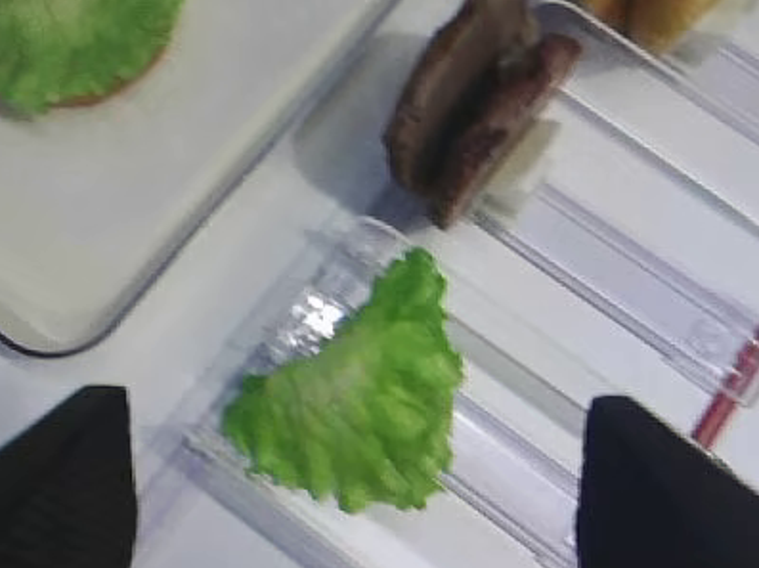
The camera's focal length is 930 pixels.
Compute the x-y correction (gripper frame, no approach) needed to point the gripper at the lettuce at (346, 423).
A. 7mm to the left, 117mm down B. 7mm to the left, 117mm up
A. 7mm to the left, 117mm down
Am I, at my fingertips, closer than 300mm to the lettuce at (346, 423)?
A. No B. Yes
B. Yes
